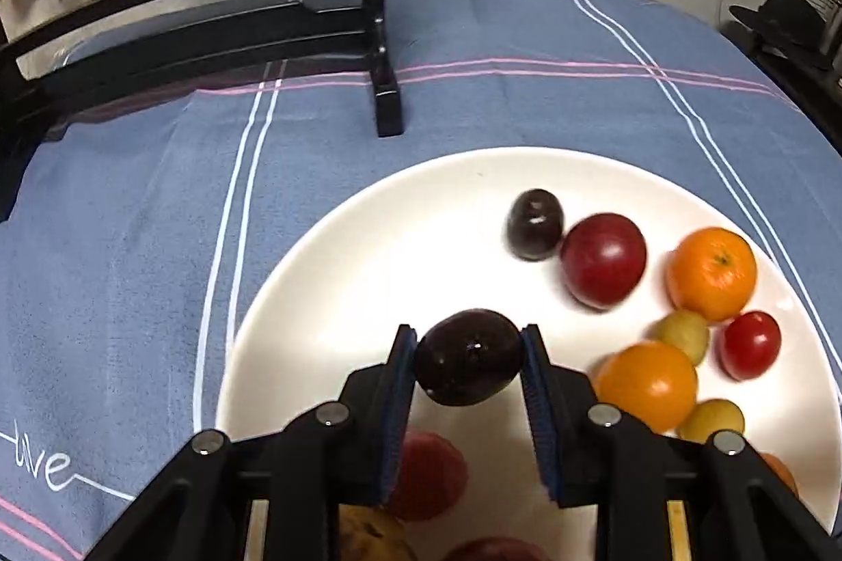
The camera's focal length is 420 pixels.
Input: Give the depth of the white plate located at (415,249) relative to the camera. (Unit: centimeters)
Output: 18.1
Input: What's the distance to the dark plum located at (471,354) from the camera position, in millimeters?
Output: 102
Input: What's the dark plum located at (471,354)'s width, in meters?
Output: 0.030
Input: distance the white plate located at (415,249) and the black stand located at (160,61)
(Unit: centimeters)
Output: 24.1
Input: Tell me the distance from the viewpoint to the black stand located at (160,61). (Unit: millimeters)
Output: 225
